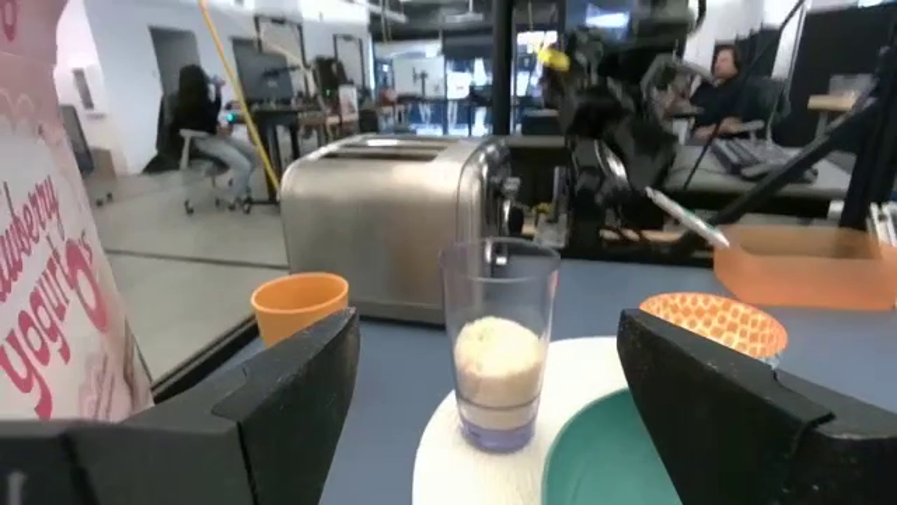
Query: What is the forward (approach-axis) distance from the jaw tips to the pink cereal box at pixel (51, 240)? A rough figure will do.
Result: 7 cm
Query: Where does the pink cereal box at pixel (51, 240) sit laterally compared with the fingertips? A rough figure will do.
Result: left by 17 cm
